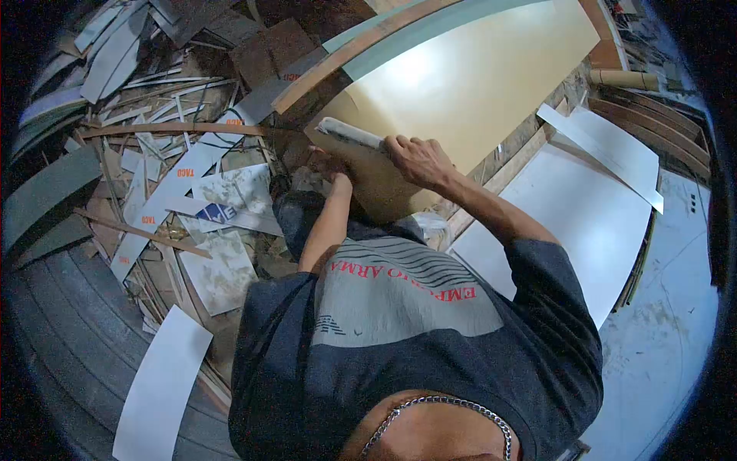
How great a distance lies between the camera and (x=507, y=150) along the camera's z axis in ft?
5.066

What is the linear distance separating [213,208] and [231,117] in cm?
50.5

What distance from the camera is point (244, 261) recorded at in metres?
1.226

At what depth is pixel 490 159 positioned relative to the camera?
1507mm

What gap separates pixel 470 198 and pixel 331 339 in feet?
0.981

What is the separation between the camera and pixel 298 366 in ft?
0.697

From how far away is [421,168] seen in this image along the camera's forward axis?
386 mm

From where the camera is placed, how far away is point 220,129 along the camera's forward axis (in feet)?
3.234

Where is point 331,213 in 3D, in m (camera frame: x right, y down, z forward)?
(-0.064, -0.036, 0.445)

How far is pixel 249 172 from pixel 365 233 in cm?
88.9

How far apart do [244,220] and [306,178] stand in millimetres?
416

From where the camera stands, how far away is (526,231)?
312 mm

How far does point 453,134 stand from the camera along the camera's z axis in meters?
1.913

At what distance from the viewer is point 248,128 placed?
103.3 centimetres

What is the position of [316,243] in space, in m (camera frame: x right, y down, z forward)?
(-0.086, 0.019, 0.410)

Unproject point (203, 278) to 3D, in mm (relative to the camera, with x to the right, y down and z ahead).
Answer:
(-965, 275, 1149)

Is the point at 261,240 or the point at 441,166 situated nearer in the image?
the point at 441,166

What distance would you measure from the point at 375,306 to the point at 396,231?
34.4 cm

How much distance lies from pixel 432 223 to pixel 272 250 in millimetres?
1036
